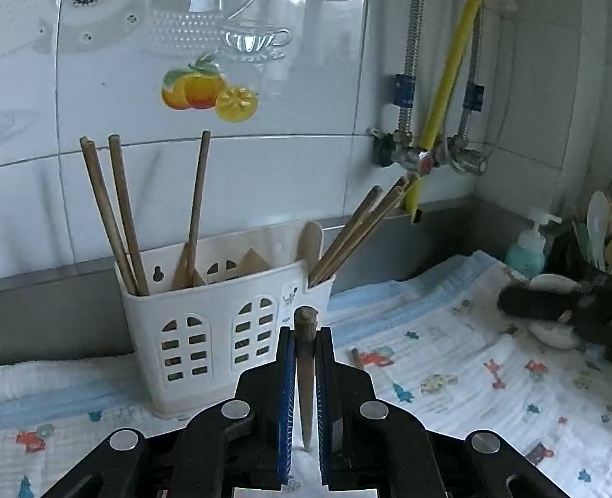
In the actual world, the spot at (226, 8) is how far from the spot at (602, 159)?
about 76.0 centimetres
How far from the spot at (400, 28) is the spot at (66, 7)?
about 38.5 centimetres
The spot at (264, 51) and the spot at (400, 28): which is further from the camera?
the spot at (400, 28)
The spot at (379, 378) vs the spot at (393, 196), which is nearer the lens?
the spot at (393, 196)
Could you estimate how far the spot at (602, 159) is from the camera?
about 56.0 centimetres
